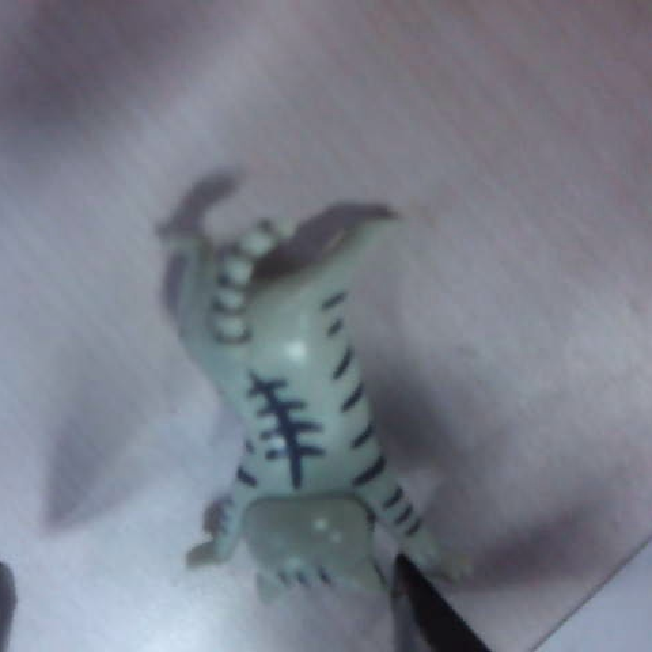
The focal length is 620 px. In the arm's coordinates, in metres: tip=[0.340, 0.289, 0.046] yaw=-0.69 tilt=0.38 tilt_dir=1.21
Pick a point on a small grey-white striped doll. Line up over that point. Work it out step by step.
Small grey-white striped doll: pixel (291, 435)
Spot straight below the gripper: (216, 541)
Error right in the image: about 0.013 m
Error up in the image: about 0.024 m
Image right, in the arm's axes = (cos(yaw), sin(yaw)) = (cos(-0.69), sin(-0.69)) = (0.771, -0.637)
Image up, in the arm's axes = (-sin(yaw), cos(yaw)) = (0.637, 0.771)
Move = error right * image right + error up * image up = 0.013 * (0.771, -0.637) + 0.024 * (0.637, 0.771) = (0.025, 0.010) m
Target = tip + move = (0.340, 0.289) + (0.025, 0.010) = (0.365, 0.299) m
Length of the move = sqrt(0.025^2 + 0.010^2) = 0.027 m
Lined up to begin with (within 0.02 m)? 0.027 >= 0.02, so no
